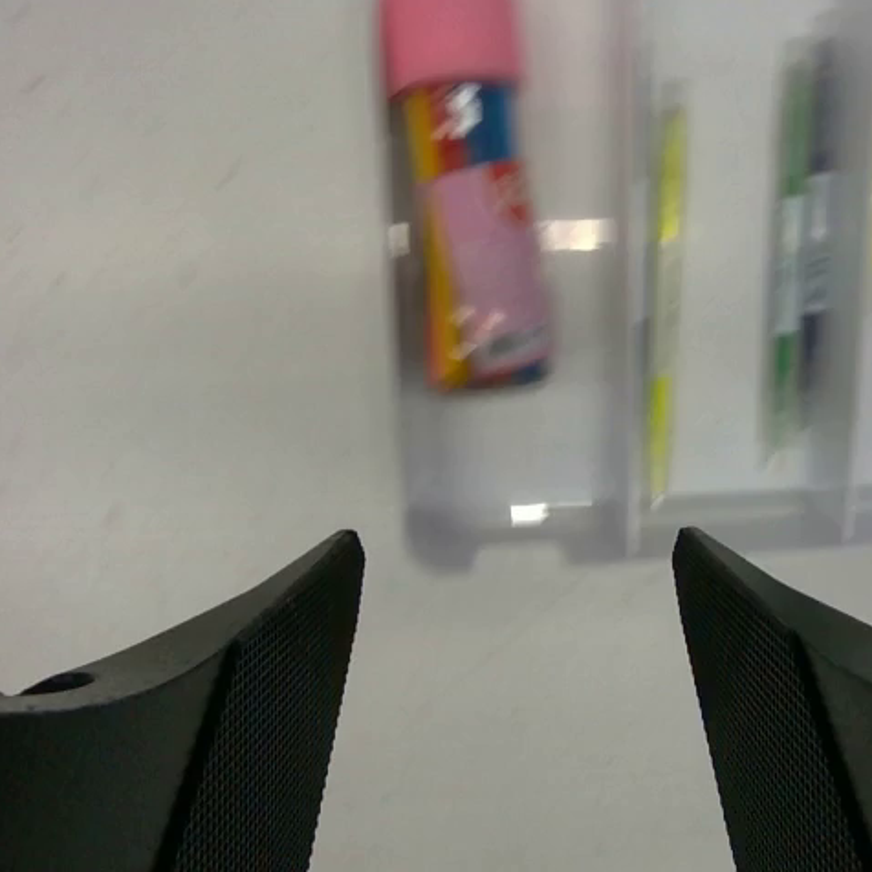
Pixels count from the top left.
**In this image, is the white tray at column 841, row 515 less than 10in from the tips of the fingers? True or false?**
True

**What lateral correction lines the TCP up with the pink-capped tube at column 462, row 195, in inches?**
Roughly 0.7in to the left for the pink-capped tube at column 462, row 195.

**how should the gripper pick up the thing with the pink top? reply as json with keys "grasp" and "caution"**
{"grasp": "close the fingers across its narrow width, around the middle of the body, then lift straight up", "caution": "squeeze gently and avoid bumping the compartment walls"}

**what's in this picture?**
a blurry view past two dark gripper fingers of a see-through divided tray on a pale surface, holding a colourful pink-topped item and some thin green, yellow and dark pen-like sticks.

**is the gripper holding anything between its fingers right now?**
no, the gap is empty

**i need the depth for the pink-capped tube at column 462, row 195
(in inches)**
8.4in, roughly.

